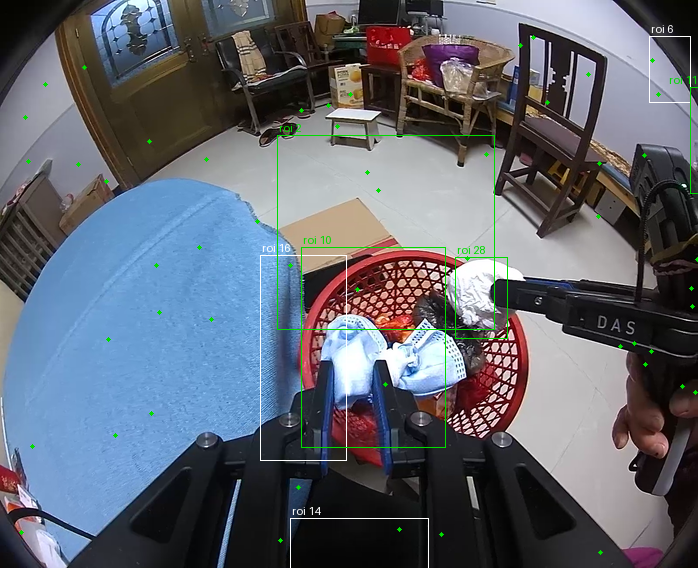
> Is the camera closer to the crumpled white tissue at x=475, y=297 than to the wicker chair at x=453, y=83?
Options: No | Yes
Yes
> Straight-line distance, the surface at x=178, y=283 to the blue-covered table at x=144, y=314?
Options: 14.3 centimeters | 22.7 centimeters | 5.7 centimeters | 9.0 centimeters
5.7 centimeters
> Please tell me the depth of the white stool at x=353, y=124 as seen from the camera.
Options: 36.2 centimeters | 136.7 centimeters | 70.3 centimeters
136.7 centimeters
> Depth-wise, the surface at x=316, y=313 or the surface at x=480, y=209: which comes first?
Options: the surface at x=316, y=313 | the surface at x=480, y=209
the surface at x=316, y=313
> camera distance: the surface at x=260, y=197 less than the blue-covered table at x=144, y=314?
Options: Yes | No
No
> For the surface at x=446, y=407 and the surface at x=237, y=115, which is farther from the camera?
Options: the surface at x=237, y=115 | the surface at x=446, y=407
the surface at x=237, y=115
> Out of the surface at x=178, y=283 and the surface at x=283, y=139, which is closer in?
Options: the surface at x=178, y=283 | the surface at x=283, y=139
the surface at x=178, y=283
